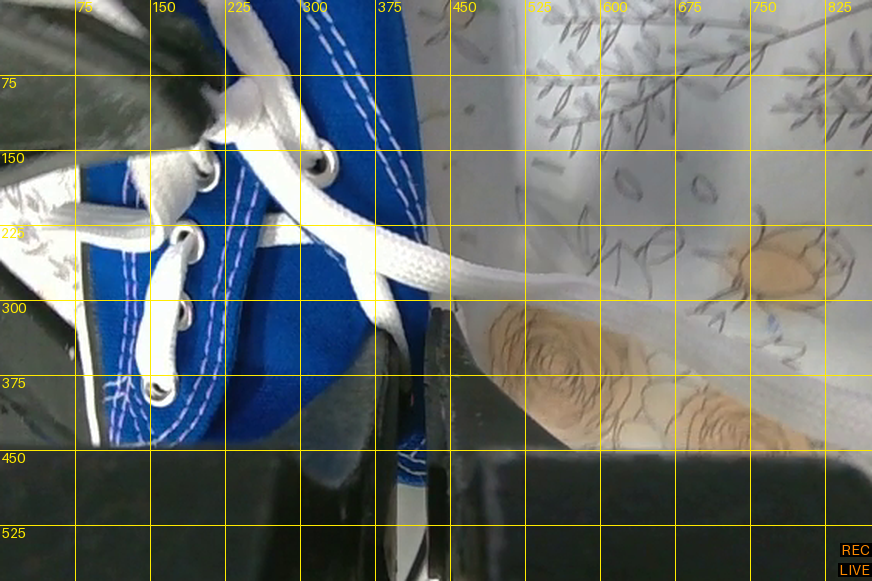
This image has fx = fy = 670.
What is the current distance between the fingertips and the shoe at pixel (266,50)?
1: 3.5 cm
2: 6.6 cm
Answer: 2
